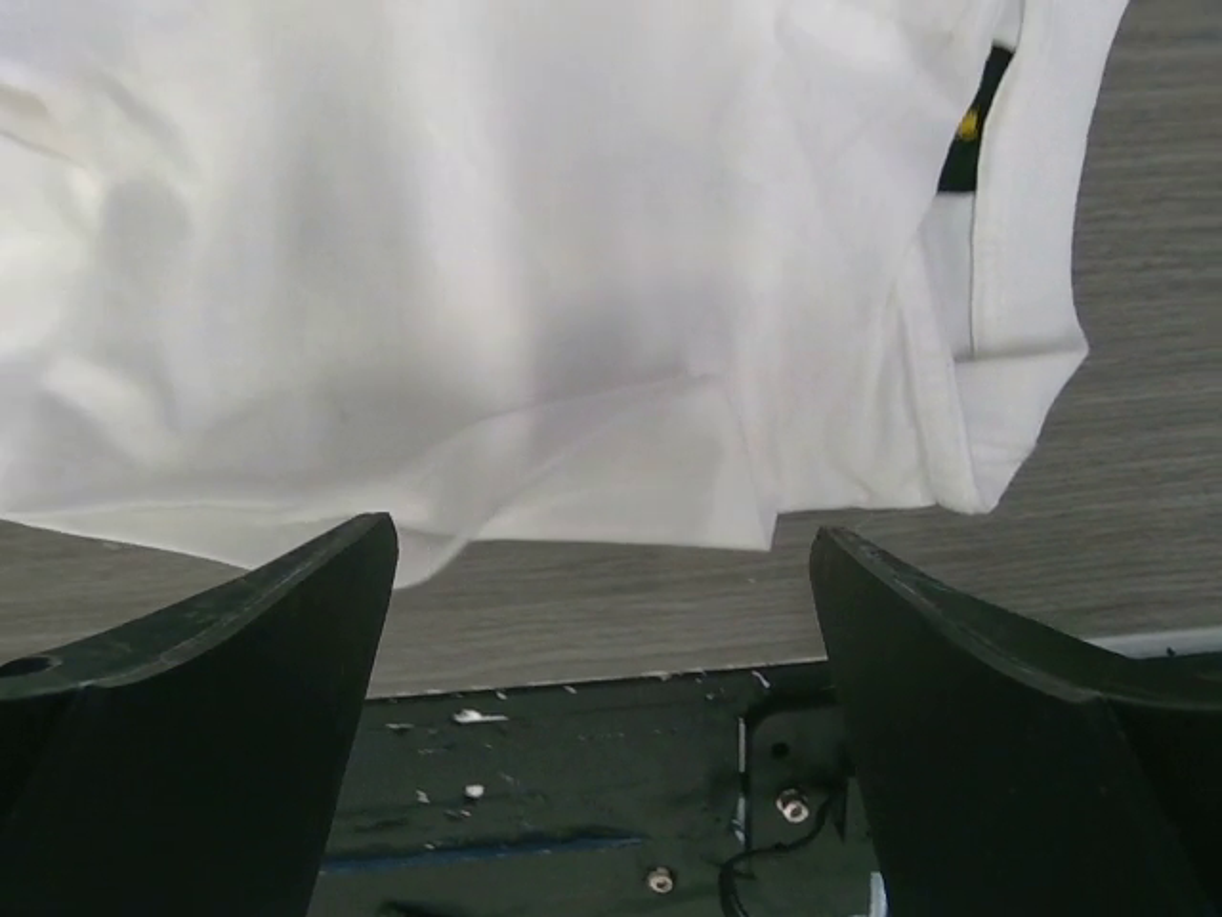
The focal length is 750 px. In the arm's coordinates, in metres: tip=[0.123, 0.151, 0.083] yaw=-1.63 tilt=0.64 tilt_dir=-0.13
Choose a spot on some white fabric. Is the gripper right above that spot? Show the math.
White fabric: pixel (478, 268)
Where the gripper would land: (591, 457)
Offset right in the picture ≈ -0.031 m
Offset up in the picture ≈ 0.054 m
Picture right, in the arm's axes = (cos(yaw), sin(yaw)) = (cos(-1.63), sin(-1.63)) = (-0.059, -0.998)
Picture up, in the arm's axes = (-sin(yaw), cos(yaw)) = (0.998, -0.059)
Move = offset right × picture right + offset up × picture up = -0.031 × (-0.059, -0.998) + 0.054 × (0.998, -0.059) = (0.056, 0.028) m
New position = tip + move = (0.123, 0.151) + (0.056, 0.028) = (0.179, 0.179) m
Length of the move = √(0.056² + 0.028²) = 0.063 m
Lined up (within 0.02 m)? 0.063 ≥ 0.02, so no
